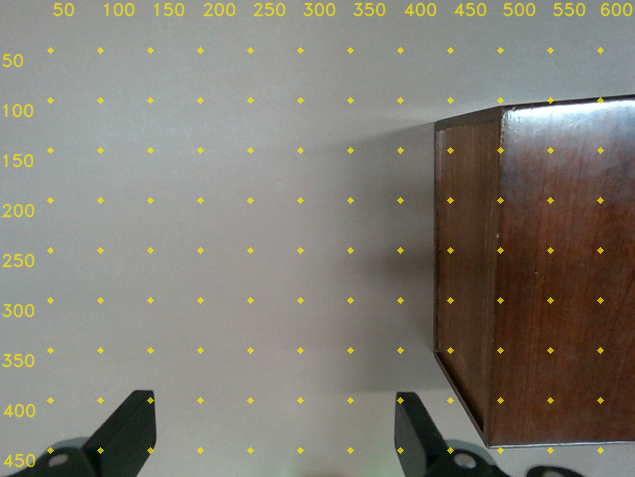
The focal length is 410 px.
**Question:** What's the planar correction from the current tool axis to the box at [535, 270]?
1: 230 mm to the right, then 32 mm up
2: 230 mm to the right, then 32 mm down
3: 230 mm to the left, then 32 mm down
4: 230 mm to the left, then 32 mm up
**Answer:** 1

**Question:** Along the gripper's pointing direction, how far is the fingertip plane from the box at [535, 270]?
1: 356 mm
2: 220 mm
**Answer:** 2

